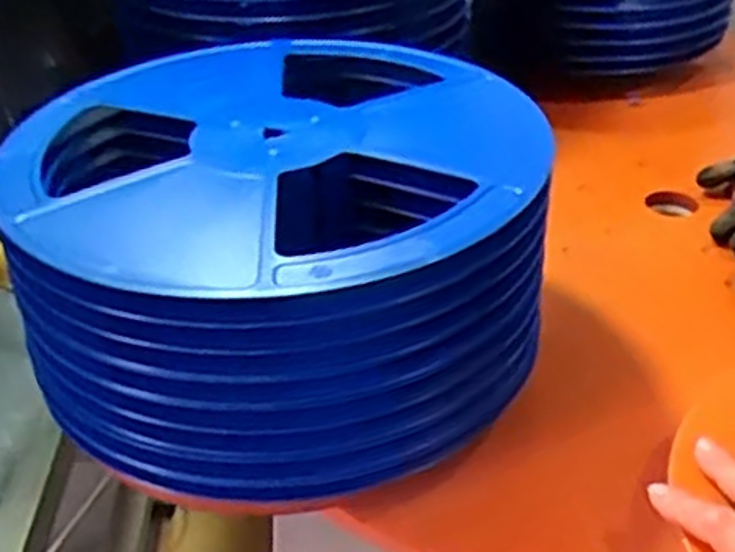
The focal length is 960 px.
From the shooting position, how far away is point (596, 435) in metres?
0.56

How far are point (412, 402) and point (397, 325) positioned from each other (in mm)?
53

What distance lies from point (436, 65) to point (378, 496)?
0.920 feet

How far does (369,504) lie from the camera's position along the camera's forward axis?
524 millimetres

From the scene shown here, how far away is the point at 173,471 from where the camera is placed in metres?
0.50

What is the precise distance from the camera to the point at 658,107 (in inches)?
39.59

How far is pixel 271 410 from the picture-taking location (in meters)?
0.47

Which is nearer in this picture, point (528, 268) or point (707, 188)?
point (528, 268)

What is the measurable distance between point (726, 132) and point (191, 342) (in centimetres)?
74.0

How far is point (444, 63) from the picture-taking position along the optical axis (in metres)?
0.63

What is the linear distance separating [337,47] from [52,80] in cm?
130.8

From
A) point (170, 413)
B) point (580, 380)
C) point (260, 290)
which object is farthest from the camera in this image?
point (580, 380)

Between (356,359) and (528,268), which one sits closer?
(356,359)

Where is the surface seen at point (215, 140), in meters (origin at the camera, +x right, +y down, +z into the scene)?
(-0.088, -0.078, 0.552)

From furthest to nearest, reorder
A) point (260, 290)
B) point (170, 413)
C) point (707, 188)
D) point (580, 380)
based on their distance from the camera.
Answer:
point (707, 188) > point (580, 380) > point (170, 413) > point (260, 290)

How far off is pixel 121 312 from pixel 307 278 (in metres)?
0.09

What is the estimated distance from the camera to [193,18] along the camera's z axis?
0.73 meters

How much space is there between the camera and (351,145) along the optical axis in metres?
0.54

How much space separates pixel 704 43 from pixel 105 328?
2.627ft

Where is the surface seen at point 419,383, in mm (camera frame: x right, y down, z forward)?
(26, 55, 486)

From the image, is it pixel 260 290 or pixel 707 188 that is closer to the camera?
pixel 260 290

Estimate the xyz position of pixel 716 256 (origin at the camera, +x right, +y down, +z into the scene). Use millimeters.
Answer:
(278, -16, 762)

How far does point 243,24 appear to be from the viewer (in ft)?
2.40
